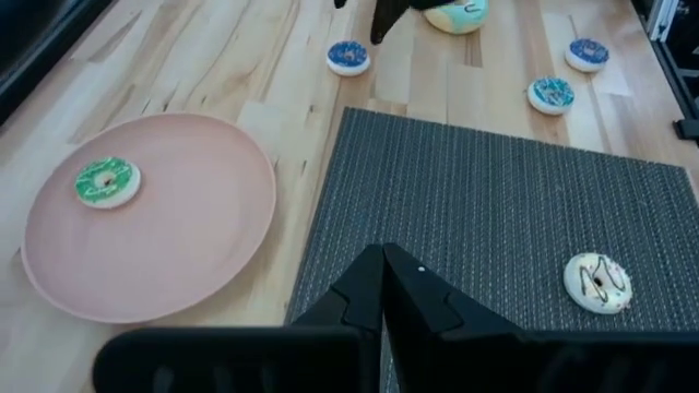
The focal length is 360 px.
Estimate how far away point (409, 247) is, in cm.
30.4
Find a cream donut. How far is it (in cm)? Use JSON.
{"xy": [595, 278], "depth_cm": 27.8}
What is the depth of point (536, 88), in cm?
39.3
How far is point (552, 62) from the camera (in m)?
0.442
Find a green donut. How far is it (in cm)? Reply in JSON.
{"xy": [105, 176], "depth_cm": 30.1}
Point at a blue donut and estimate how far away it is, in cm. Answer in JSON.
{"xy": [347, 50], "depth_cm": 41.0}
